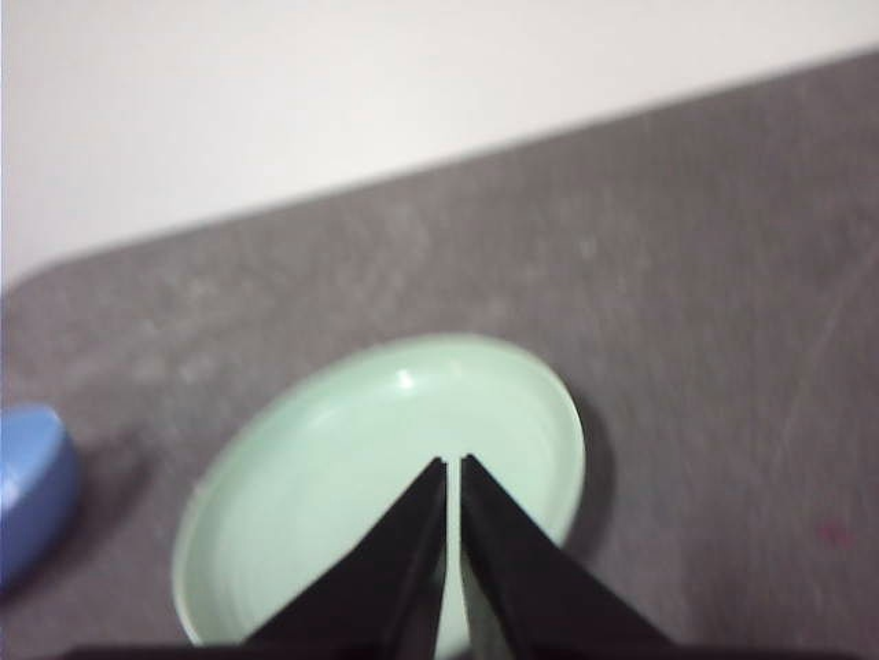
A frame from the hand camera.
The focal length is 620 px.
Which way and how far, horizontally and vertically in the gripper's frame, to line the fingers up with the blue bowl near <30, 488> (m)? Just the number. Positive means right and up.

-0.225, -0.128

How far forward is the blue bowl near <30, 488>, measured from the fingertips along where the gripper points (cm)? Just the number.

17.5

